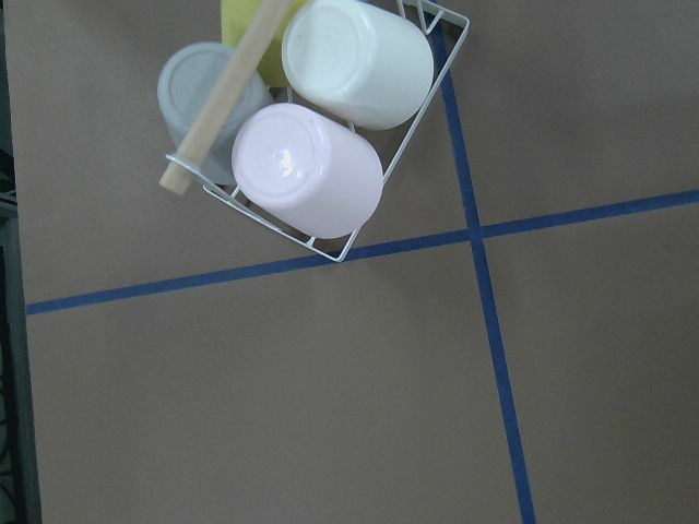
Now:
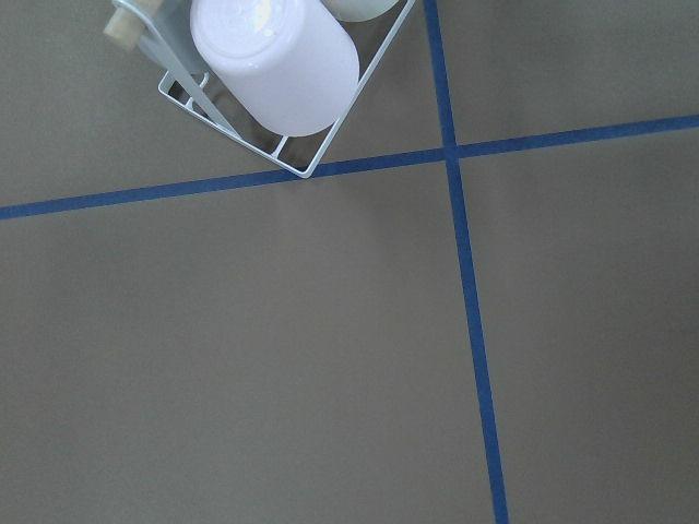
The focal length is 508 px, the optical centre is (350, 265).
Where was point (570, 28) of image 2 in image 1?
[585, 109]
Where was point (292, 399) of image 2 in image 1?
[333, 472]
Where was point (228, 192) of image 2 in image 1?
[269, 278]
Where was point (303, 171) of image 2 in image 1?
[336, 257]
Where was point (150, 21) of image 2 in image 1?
[198, 171]
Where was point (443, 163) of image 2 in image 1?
[469, 243]
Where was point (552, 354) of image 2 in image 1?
[583, 426]
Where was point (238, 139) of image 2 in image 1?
[276, 229]
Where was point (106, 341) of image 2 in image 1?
[162, 418]
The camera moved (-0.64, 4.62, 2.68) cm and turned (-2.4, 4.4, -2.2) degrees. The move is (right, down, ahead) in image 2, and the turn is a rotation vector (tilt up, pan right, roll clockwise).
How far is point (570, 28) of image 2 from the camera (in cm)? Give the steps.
Match in image 1: (585, 109)
Lens distortion: small
With the camera's turn undone = (585, 109) rotated by (2.4, -4.4, 2.2) degrees = (548, 99)
Parallax in y = 99 - 28 = 71 px
Pixels from centre = 99 - 265 = -166 px
Depth = (focal length * move down - pixels from centre * move ahead) / parallax = (508 * 4.62 - (-166) * 2.68) / 71 = (2346.96 - (-444.88)) / 71 = 2791.84 / 71 = 39.3 cm
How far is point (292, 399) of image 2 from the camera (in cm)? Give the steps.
Match in image 1: (333, 472)
Lens distortion: small
With the camera's turn undone = (333, 472) rotated by (2.4, -4.4, 2.2) degrees = (287, 447)
Parallax in y = 447 - 399 = 48 px
Pixels from centre = 447 - 265 = 182 px
Depth = (focal length * move down - pixels from centre * move ahead) / parallax = (508 * 4.62 - 182 * 2.68) / 48 = (2346.96 - 487.76) / 48 = 1859.2 / 48 = 38.7 cm
